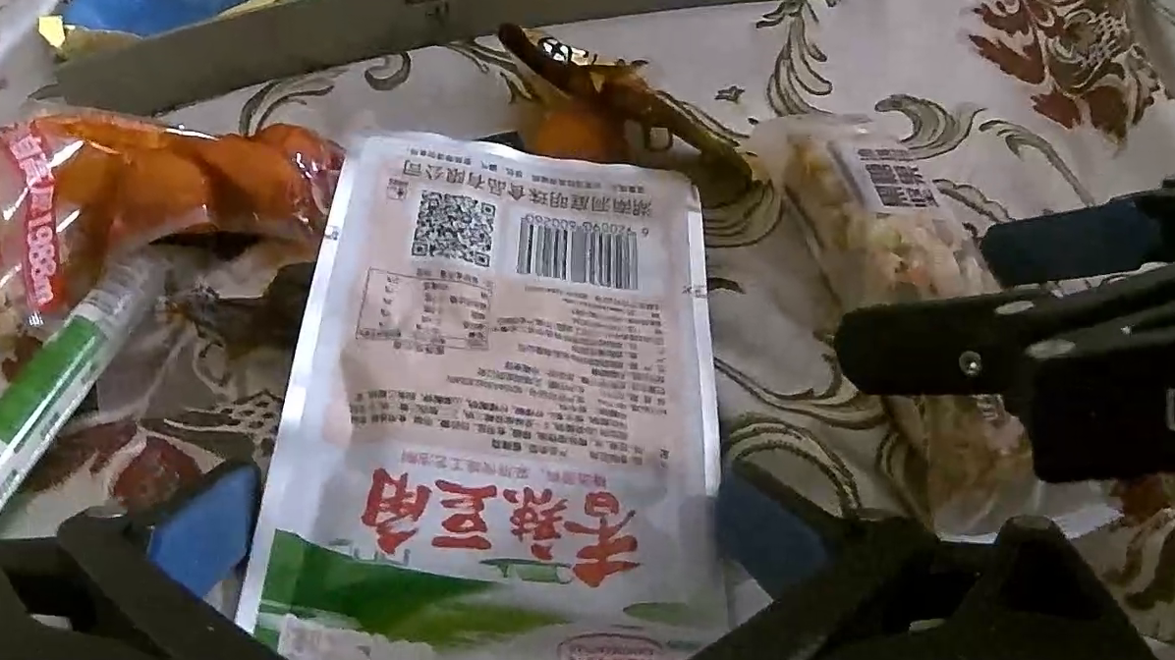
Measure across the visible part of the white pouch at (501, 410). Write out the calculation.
Physical size ≈ 9.6 cm
Opposite edges: (283, 411), (716, 410)
Size in the image = √((716 − 283)² + (411 − 410)²) = 433 px
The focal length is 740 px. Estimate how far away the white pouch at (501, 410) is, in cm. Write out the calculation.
Depth = focal length × physical size ÷ size in the image = 740 × 9.6 ÷ 433 = 16.4 cm
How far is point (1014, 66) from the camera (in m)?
0.25
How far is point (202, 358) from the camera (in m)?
0.18
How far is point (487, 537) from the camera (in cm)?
13.7
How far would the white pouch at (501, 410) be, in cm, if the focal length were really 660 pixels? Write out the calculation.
Depth = focal length × physical size ÷ size in the image = 660 × 9.6 ÷ 433 = 14.6 cm
